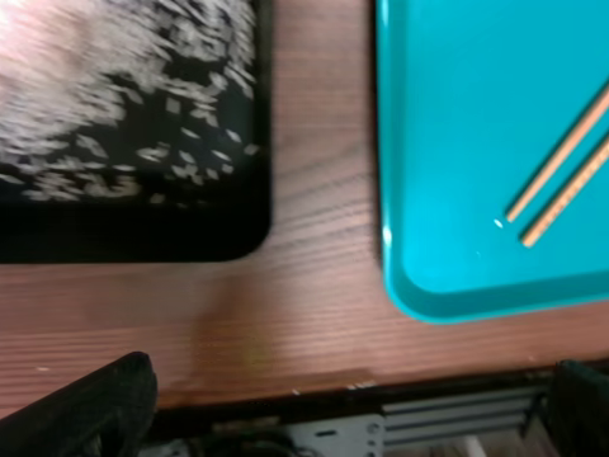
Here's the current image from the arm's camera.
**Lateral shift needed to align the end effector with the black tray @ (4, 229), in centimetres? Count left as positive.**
+16.9

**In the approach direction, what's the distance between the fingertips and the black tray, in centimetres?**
10.7

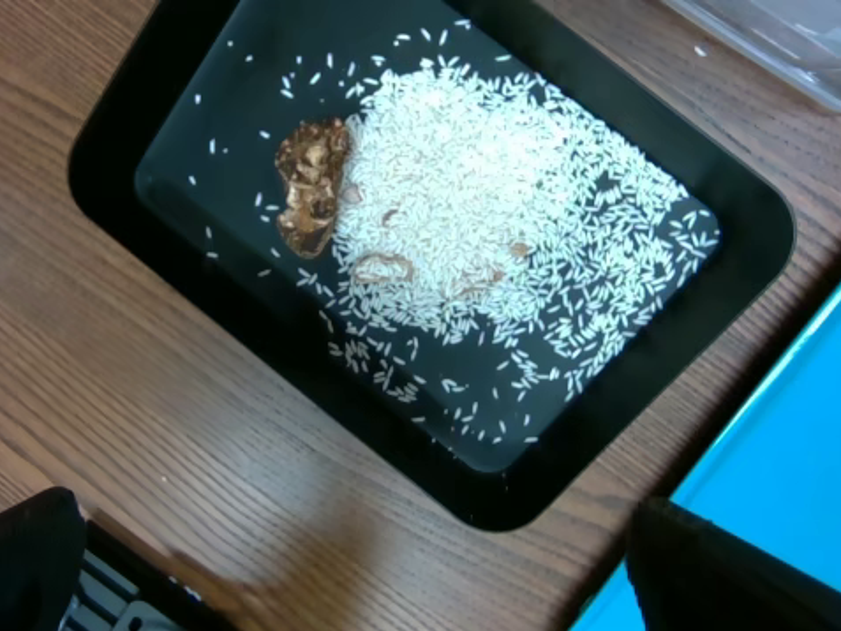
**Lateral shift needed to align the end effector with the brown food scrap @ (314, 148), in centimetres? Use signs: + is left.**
+1.9

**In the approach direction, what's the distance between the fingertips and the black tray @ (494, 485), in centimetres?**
15.1

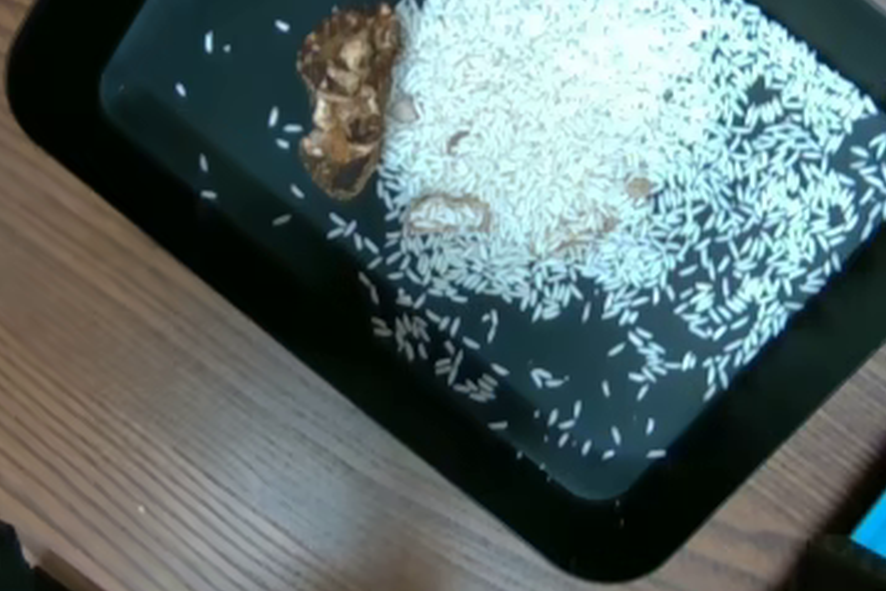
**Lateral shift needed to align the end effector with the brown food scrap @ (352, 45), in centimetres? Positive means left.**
+1.9

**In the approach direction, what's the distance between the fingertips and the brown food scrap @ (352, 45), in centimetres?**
19.0

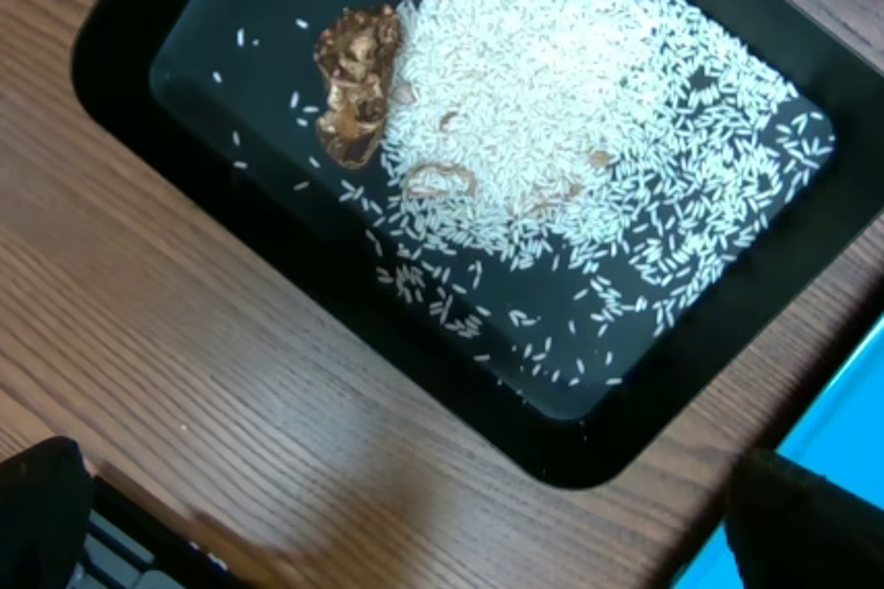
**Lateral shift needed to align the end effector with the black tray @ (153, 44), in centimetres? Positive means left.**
+11.2

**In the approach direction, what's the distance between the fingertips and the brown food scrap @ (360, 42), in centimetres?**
19.0

